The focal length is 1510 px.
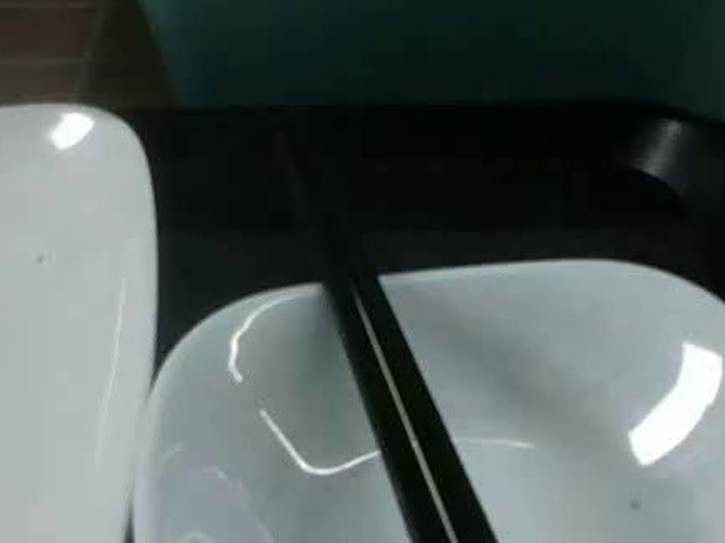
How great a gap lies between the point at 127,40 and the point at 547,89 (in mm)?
148

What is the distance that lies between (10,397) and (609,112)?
175 mm

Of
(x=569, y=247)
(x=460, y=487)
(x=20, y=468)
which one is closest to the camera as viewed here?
(x=460, y=487)

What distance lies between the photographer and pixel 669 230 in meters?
0.40

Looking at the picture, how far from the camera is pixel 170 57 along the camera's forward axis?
0.41 m

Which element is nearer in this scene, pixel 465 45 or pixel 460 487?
pixel 460 487

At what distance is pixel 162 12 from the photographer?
398mm

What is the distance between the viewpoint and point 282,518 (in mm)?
306

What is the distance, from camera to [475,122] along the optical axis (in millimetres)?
412

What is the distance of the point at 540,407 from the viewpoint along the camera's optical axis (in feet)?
1.08

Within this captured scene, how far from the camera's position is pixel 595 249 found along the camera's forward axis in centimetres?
39.6

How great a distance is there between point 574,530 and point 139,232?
0.407 feet

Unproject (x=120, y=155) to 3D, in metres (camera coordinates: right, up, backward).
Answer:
(-0.060, 0.029, -0.376)

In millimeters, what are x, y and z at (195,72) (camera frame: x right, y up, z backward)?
(-46, 55, -416)

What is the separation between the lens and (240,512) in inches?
11.75

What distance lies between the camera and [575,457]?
32.5cm

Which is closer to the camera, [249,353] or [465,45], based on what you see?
[249,353]

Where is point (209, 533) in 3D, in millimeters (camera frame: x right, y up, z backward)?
(-29, -50, -287)

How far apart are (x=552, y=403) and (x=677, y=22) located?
123 mm

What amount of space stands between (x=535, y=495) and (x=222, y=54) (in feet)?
0.52

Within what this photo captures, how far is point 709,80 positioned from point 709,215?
4.3cm

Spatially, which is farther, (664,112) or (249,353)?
(664,112)

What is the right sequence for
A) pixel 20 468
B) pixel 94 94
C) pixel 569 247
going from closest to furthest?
pixel 20 468 → pixel 569 247 → pixel 94 94
